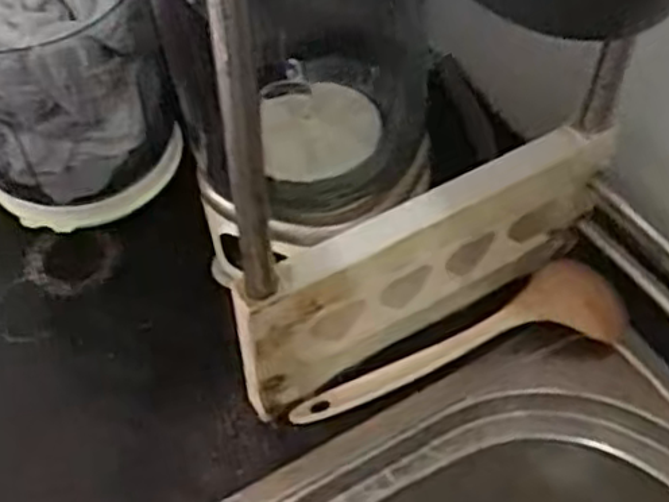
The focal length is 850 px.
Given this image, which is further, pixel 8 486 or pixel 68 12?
pixel 8 486

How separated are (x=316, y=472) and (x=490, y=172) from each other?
20.0 centimetres

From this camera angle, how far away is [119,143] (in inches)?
22.09

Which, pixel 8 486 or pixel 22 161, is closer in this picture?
pixel 22 161

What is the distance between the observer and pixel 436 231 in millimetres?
470

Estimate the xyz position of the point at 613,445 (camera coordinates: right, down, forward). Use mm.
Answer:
(169, 118, 525)

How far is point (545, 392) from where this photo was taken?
534 millimetres

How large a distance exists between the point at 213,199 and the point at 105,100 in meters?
0.092

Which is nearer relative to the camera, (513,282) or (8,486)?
(513,282)

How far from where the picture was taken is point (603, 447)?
0.524m

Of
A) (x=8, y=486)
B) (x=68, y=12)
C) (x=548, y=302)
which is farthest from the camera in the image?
(x=8, y=486)

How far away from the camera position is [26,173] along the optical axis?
554 mm

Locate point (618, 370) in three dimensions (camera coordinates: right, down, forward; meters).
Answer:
(0.176, 0.074, 0.537)

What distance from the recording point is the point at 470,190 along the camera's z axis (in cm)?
47.1

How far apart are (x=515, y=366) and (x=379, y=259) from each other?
0.136 m

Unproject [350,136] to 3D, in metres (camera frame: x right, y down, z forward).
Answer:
(0.009, -0.067, 0.503)

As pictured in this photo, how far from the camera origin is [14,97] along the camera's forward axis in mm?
489

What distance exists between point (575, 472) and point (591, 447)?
4.1 centimetres

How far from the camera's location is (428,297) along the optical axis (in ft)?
1.705

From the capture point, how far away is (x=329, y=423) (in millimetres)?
518

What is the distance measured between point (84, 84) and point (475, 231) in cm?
24.6

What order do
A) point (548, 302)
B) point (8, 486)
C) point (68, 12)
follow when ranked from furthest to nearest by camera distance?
1. point (8, 486)
2. point (548, 302)
3. point (68, 12)

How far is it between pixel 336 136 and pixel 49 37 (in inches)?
6.84
